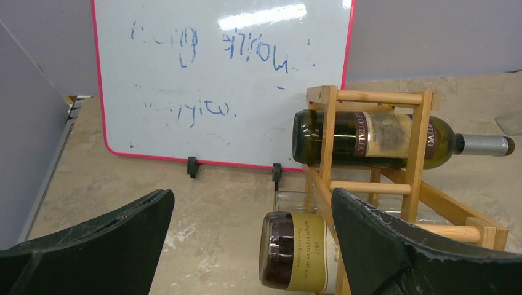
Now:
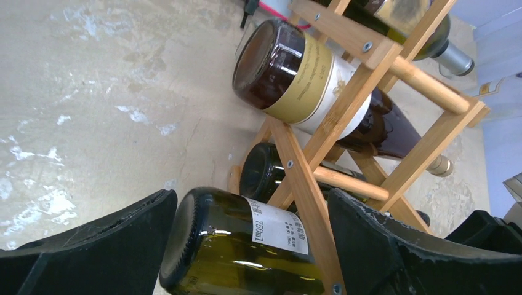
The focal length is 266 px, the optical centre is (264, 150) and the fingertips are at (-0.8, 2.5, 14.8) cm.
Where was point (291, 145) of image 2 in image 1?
out of view
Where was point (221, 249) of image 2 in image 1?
out of view
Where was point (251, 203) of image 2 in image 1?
out of view
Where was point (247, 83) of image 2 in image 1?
[263, 273]
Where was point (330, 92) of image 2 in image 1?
[331, 261]
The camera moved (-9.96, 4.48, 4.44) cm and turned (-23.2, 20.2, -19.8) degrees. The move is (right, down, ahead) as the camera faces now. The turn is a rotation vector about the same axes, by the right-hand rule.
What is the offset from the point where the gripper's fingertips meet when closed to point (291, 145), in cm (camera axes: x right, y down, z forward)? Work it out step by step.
In image 1: out of view, so can't triangulate
Depth ~ 22.3 cm
Right of the camera = (x - centre x) * depth / focal length = (291 - 264) * 22.3 / 266 = 2.3 cm
Down from the camera = (y - centre y) * depth / focal length = (145 - 150) * 22.3 / 266 = -0.4 cm
Offset = (right, down, depth) - fingertips = (2.3, -0.4, 22.3) - (-0.8, 2.5, 14.8) = (3.1, -2.9, 7.5) cm
Between the fingers? no
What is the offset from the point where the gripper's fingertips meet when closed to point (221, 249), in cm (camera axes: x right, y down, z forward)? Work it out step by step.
In image 1: out of view, so can't triangulate
Depth ~ 13.9 cm
Right of the camera = (x - centre x) * depth / focal length = (221 - 264) * 13.9 / 266 = -2.2 cm
Down from the camera = (y - centre y) * depth / focal length = (249 - 150) * 13.9 / 266 = 5.2 cm
Offset = (right, down, depth) - fingertips = (-2.2, 5.2, 13.9) - (-0.8, 2.5, 14.8) = (-1.4, 2.7, -0.9) cm
Between the fingers? maybe
